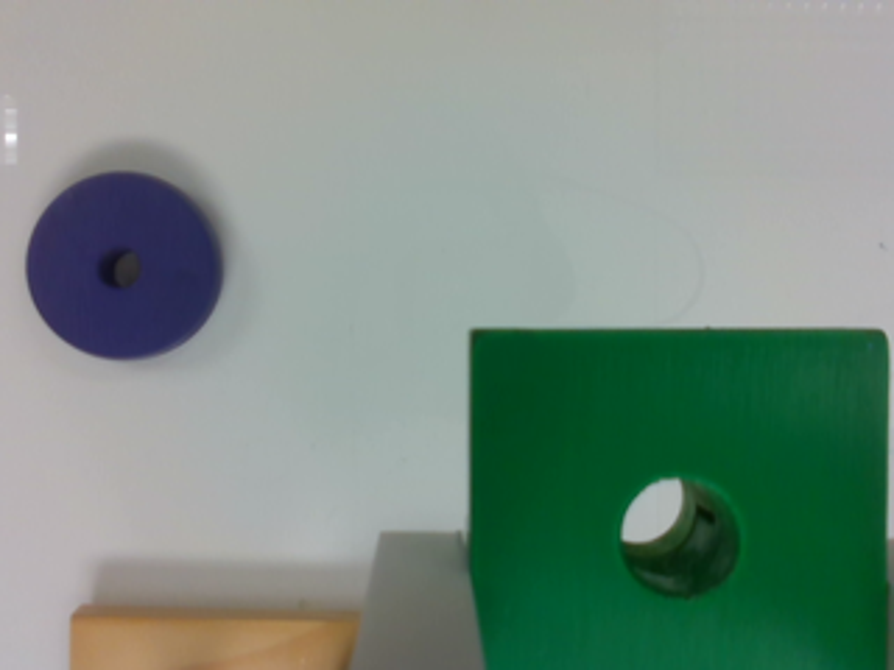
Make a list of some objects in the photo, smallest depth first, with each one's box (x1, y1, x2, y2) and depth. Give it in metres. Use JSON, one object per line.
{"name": "wooden block", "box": [70, 606, 358, 670], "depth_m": 0.352}
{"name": "purple round disc", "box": [28, 173, 224, 360], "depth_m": 0.369}

